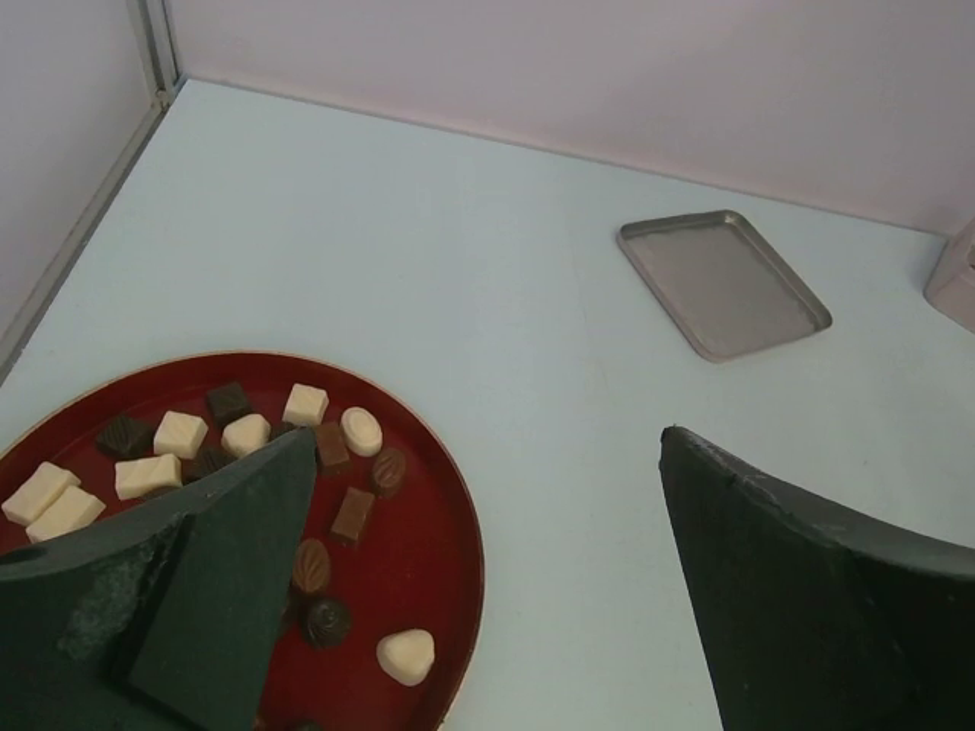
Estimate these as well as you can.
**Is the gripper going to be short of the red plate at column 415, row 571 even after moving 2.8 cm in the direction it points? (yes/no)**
yes

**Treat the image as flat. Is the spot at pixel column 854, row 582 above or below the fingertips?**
In the image, the spot at pixel column 854, row 582 is below the fingertips.

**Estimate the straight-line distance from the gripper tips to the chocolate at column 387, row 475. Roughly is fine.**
I'd put it at 27 cm.

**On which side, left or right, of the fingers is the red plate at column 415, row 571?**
Should be left.

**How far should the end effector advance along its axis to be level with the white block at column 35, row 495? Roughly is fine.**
Estimated 8 cm.

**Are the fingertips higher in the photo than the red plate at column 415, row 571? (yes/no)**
Yes.

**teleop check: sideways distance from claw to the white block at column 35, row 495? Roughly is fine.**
Should be 27 cm to the left.

